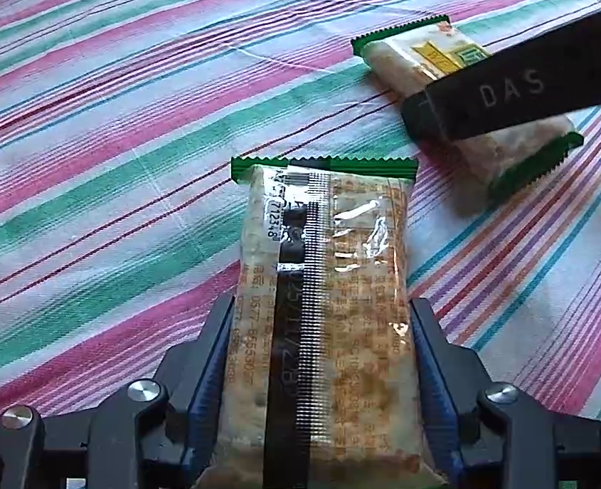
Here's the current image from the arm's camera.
point column 25, row 129 or point column 583, row 258 nearer to camera
Point column 583, row 258
how far past point column 15, row 246 is point column 25, row 57, depth-wise
(Unit: cm)
6.9 cm
Point column 15, row 246 is how far from point column 458, row 211? (Unit: cm)
16.6 cm
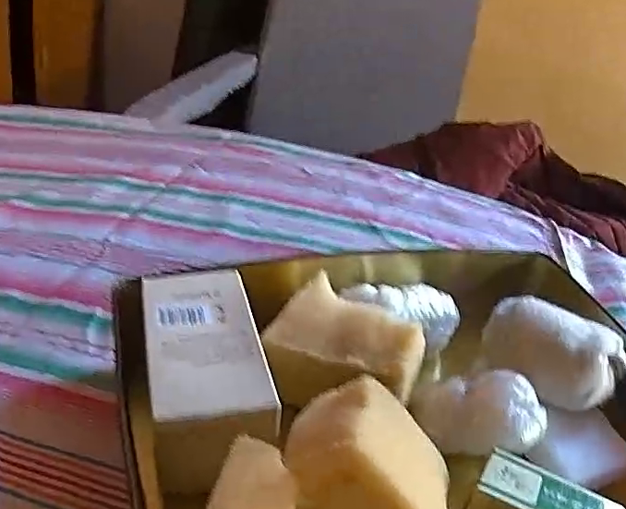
point column 331, row 136 or point column 257, row 444 nearer to camera
Point column 257, row 444
how far past point column 576, row 265 is point column 102, row 73, depth-wise
(Unit: cm)
90.9 cm
Point column 576, row 265 is how far from point column 331, row 136? (Unit: cm)
66.5 cm
